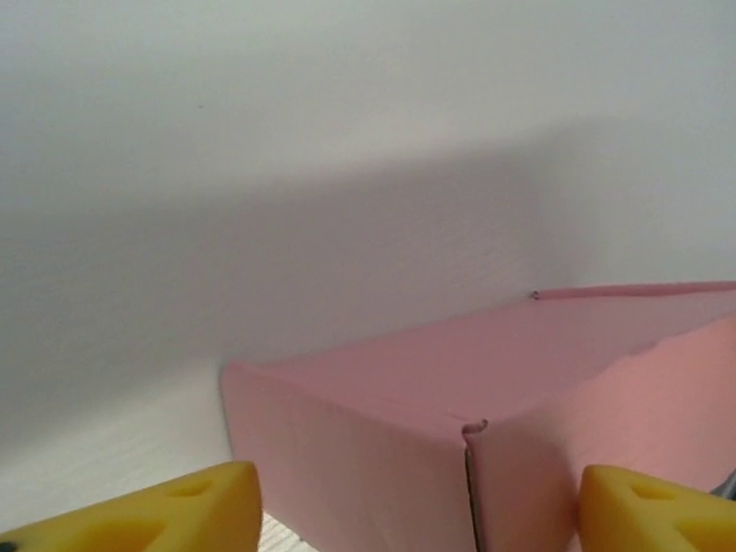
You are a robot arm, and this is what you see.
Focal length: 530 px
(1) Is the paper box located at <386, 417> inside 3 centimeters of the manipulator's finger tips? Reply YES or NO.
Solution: YES
